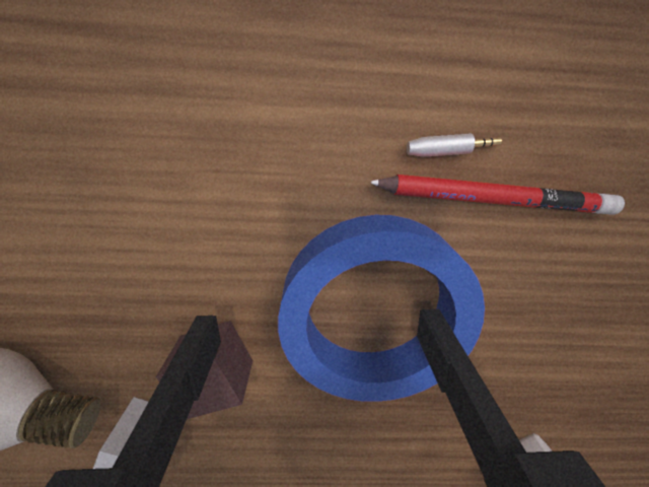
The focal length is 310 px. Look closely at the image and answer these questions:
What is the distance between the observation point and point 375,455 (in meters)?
0.24

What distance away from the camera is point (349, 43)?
0.431ft

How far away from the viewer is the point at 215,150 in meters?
0.15

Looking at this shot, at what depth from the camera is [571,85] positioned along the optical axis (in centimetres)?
14.0

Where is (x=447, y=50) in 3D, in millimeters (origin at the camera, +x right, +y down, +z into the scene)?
(52, -82, 133)

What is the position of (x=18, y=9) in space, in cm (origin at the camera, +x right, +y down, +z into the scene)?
(-12.1, -9.2, 12.4)

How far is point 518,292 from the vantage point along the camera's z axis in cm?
18.2

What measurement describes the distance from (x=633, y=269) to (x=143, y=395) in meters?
0.31

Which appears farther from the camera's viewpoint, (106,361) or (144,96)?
(106,361)

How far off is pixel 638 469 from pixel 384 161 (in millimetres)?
327

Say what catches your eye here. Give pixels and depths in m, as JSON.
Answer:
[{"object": "plug", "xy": [448, 145], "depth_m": 0.140}, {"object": "bulb", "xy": [40, 407], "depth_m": 0.165}, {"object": "pen", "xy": [501, 194], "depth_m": 0.149}, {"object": "cube", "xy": [222, 373], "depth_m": 0.159}]

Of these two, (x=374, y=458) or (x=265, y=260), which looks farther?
(x=374, y=458)

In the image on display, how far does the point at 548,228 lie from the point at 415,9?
12.6 cm

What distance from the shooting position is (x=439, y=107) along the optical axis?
0.466 feet

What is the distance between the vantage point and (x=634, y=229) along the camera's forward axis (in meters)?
0.17

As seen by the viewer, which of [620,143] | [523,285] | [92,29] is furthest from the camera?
[523,285]

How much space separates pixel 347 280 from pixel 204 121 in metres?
0.11

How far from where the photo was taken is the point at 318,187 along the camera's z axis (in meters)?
0.15
